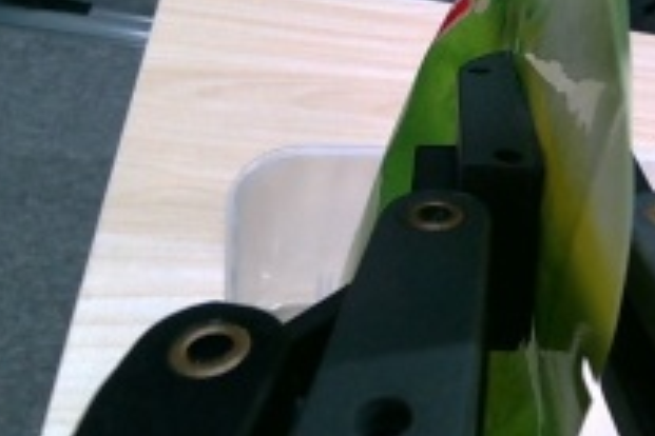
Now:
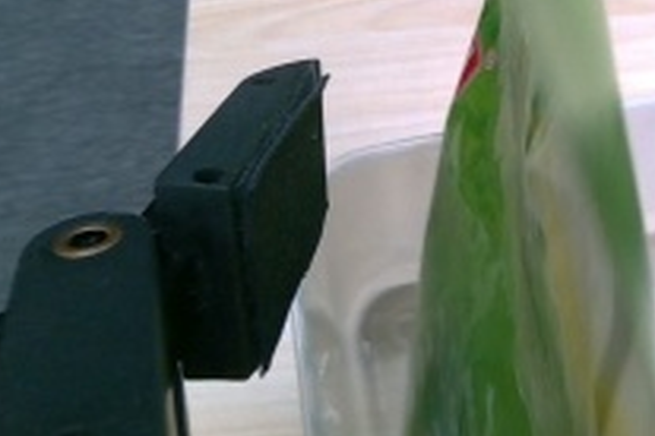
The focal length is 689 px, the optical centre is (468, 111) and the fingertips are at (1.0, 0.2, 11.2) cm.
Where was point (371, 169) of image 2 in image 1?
[299, 168]
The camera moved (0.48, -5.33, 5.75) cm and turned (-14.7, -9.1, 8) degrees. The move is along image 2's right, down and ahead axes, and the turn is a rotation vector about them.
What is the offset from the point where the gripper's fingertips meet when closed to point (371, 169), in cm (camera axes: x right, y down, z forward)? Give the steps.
Match in image 1: (299, 168)
Lens distortion: small
Without the rotation = (299, 168) rotated by (14.7, 9.1, -8) degrees = (408, 6)
Parallax in y = 6 - 169 = -163 px
Pixels from centre = 6 - 111 = -105 px
Depth = (focal length * move down - pixels from centre * move ahead) / parallax = (689 * (-5.33) - (-105) * 5.75) / (-163) = (-3672.37 - (-603.75)) / (-163) = -3068.62 / (-163) = 18.8 cm
Right of the camera = (x - centre x) * depth / focal length = (371 - 468) * 18.8 / 689 = -2.6 cm
Down from the camera = (y - centre y) * depth / focal length = (169 - 111) * 18.8 / 689 = 1.6 cm
Offset = (right, down, depth) - fingertips = (-2.6, 1.6, 18.8) - (1.0, 0.2, 11.2) = (-3.6, 1.4, 7.6) cm
Is that point where the fingertips would close? no
